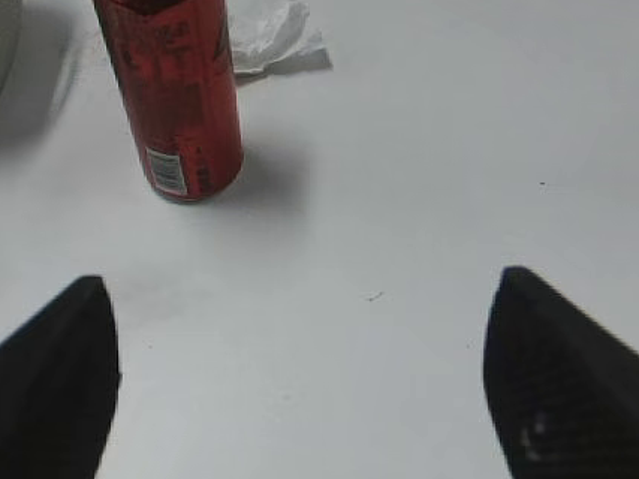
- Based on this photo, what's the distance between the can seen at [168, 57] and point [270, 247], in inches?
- 4.5 inches.
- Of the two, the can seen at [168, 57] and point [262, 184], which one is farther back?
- Point [262, 184].
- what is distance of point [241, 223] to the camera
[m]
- 0.388 meters.
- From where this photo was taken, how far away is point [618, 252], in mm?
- 377 millimeters.
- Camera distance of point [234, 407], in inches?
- 13.2 inches.
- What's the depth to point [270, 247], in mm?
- 380 millimeters.
